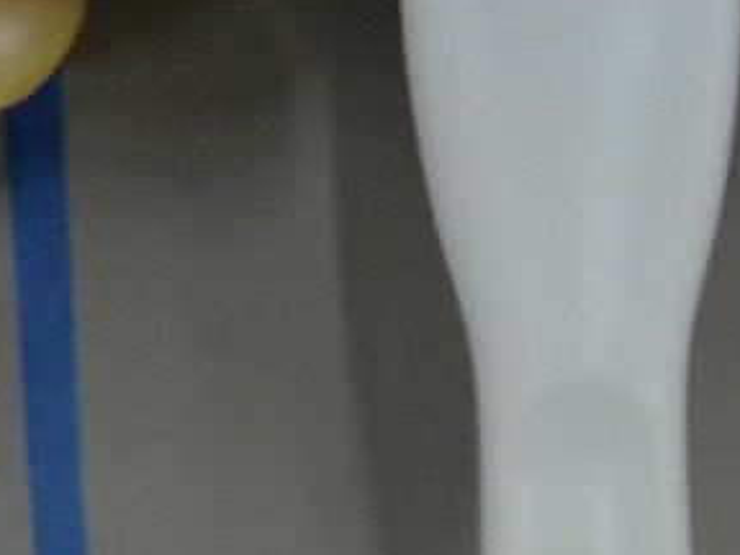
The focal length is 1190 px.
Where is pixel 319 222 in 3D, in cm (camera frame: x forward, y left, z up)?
(19.8, 0.8, 0.9)

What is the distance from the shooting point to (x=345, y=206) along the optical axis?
0.20 m

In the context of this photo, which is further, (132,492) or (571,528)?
(132,492)

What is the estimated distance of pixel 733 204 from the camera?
186 millimetres

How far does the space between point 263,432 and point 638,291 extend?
97 millimetres

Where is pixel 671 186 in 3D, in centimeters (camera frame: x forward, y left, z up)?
(12.5, -3.2, 1.0)

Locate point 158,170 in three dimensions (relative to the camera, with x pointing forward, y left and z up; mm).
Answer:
(202, 34, 17)

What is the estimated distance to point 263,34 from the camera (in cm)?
19.6

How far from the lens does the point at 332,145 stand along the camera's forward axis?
19.6 centimetres

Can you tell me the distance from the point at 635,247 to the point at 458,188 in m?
0.02

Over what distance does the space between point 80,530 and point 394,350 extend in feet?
0.22

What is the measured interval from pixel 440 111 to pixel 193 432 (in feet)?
0.32

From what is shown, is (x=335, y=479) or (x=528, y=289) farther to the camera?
(x=335, y=479)

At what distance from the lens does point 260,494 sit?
20.6 centimetres

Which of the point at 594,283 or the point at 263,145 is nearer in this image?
the point at 594,283

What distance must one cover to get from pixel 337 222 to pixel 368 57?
2.6cm

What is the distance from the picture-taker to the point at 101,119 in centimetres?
20.2

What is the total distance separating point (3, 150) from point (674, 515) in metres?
0.13

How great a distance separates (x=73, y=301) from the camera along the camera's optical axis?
0.21m

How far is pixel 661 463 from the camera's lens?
124 millimetres

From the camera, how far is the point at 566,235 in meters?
0.12
